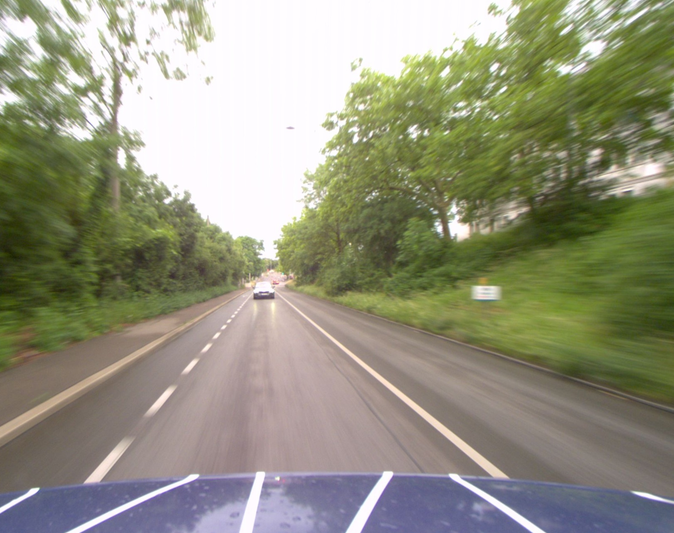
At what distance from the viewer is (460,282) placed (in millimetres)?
16343

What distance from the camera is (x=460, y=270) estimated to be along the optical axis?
16586 mm

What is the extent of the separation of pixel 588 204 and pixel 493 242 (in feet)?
11.4

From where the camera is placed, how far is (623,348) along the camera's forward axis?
7.26 metres

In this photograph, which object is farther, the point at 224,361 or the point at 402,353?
the point at 402,353

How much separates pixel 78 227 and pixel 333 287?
19.2 meters

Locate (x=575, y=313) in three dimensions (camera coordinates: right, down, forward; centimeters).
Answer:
(520, 111, 981)

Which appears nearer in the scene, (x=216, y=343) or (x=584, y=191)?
(x=216, y=343)

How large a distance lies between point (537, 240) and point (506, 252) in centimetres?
109

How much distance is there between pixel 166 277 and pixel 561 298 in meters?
15.5

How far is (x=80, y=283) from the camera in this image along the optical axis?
9713 mm

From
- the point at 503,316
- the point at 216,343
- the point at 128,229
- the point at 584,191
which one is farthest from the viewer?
the point at 584,191

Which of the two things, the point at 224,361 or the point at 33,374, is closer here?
the point at 33,374

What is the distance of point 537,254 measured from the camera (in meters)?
15.8

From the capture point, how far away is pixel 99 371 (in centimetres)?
596

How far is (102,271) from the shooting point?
37.1 ft

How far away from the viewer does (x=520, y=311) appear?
11.5 meters

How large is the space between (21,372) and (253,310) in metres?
14.3

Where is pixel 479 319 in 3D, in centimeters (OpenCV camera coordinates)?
(383, 152, 1170)

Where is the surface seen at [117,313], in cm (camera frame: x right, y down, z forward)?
(-704, 149, 1086)

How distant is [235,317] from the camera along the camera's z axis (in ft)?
54.1

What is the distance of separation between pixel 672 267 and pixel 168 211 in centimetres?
1815

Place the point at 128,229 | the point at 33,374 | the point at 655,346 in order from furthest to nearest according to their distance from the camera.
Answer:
the point at 128,229, the point at 655,346, the point at 33,374
